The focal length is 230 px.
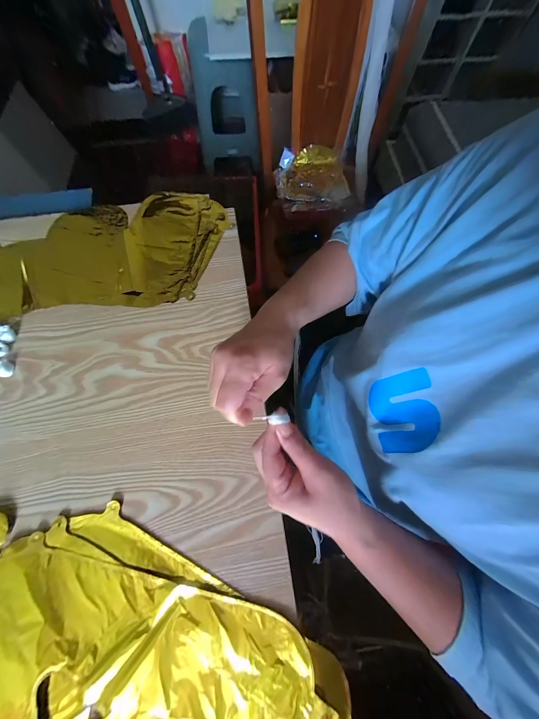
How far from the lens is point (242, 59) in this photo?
3.892 ft

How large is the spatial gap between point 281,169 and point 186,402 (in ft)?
2.886

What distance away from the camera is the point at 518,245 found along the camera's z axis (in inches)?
6.31

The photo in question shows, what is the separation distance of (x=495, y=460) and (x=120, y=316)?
459 millimetres

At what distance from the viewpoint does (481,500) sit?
0.534 feet

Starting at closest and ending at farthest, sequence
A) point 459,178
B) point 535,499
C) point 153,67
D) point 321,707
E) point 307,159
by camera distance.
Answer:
point 535,499 < point 459,178 < point 321,707 < point 307,159 < point 153,67

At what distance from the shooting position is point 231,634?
0.817 ft

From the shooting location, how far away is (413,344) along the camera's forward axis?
0.687ft

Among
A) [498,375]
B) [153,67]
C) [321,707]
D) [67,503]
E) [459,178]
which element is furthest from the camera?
[153,67]

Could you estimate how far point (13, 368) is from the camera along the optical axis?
340 millimetres

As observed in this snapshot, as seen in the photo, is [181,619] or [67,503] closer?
[181,619]

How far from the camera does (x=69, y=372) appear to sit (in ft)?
1.102

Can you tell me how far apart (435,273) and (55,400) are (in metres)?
0.485

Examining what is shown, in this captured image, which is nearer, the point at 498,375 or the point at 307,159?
the point at 498,375

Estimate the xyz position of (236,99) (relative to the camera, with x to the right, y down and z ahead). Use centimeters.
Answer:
(-21.8, -170.7, 153.0)

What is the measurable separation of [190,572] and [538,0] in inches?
107.92

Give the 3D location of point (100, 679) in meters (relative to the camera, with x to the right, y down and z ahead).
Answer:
(-0.173, 0.327, 0.238)

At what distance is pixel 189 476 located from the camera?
29.6cm

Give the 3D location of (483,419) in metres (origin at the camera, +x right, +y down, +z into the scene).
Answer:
(0.156, 0.043, 0.169)

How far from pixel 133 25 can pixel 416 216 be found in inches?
70.74

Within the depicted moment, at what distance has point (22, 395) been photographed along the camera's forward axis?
32.8 centimetres

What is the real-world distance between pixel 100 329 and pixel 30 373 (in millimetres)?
112

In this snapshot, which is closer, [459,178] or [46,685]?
[459,178]
